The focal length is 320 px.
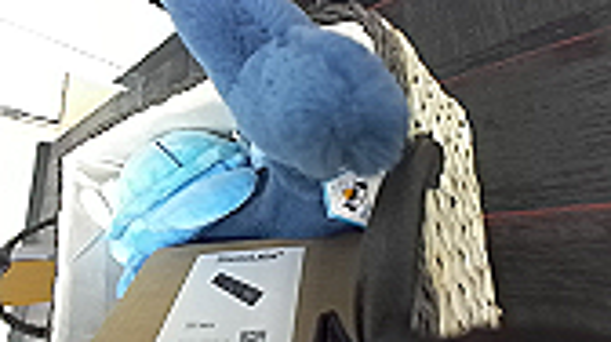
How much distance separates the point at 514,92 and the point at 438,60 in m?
0.190

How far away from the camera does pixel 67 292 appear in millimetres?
316

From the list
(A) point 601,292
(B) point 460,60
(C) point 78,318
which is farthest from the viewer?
(B) point 460,60

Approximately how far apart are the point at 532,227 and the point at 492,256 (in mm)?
93

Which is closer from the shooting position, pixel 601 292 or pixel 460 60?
pixel 601 292

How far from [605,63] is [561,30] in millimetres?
102

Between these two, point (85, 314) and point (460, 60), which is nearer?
point (85, 314)

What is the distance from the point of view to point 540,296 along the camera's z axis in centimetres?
58.8

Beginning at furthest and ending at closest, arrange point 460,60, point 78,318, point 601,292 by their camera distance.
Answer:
point 460,60, point 601,292, point 78,318

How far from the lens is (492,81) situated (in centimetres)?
69.3

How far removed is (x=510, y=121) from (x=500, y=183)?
0.132 metres

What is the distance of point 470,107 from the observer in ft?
2.321

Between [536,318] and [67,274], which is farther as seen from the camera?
[536,318]

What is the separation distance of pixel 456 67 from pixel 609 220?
419mm

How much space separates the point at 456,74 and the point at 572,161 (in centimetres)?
29.6

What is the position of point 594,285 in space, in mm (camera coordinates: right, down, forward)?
(514, 193, 544)

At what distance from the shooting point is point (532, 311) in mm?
591

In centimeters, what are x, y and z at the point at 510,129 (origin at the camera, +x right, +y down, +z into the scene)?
(44.6, -9.3, 65.8)

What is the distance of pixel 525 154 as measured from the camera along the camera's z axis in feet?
2.087

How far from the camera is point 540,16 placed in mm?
649

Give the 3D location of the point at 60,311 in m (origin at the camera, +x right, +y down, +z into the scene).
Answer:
(-0.234, 0.136, 0.312)

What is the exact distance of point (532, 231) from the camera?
0.610 meters

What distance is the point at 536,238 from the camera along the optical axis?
1.983 ft
